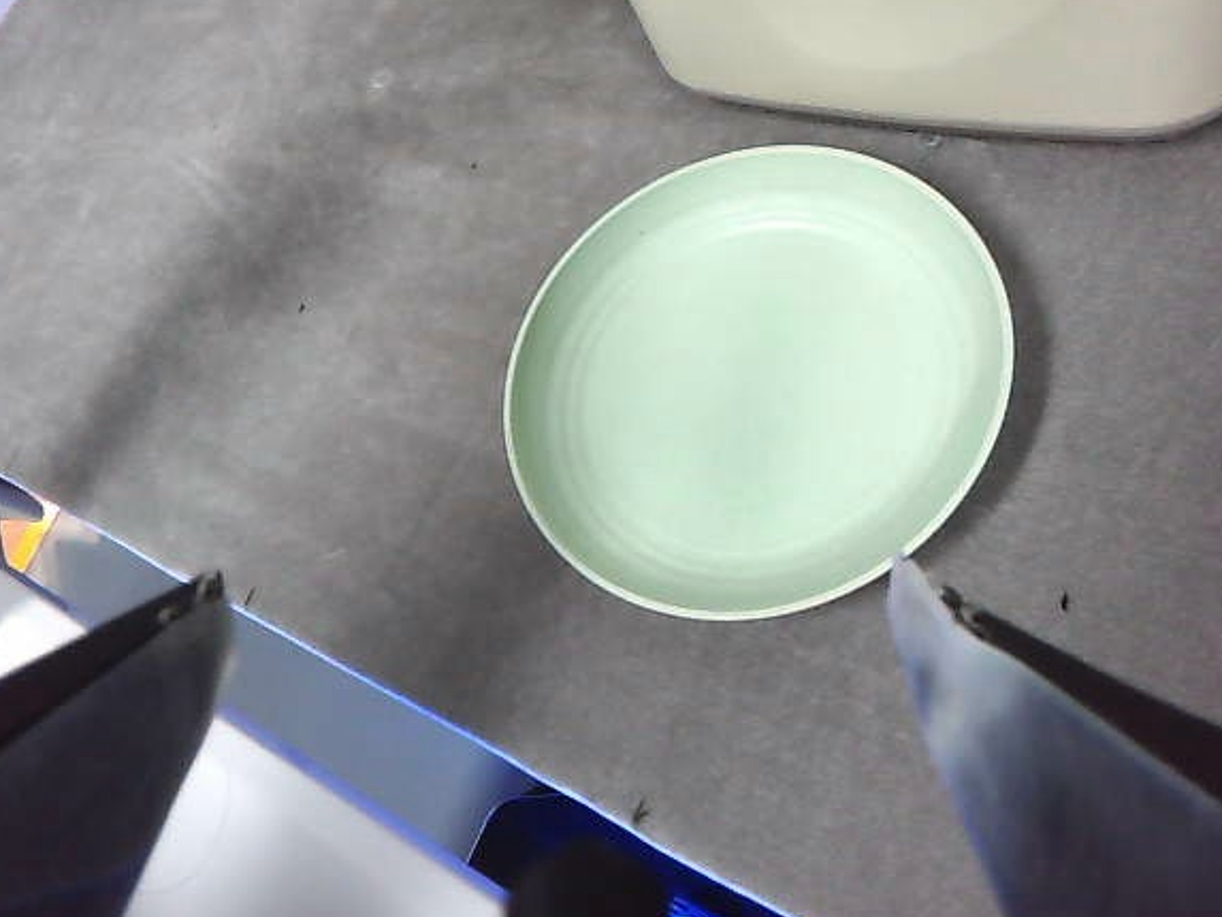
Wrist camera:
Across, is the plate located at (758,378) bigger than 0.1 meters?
yes
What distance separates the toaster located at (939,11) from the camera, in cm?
32.3 centimeters
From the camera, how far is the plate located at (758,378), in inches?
15.1 inches
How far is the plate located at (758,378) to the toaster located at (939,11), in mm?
143 millimeters
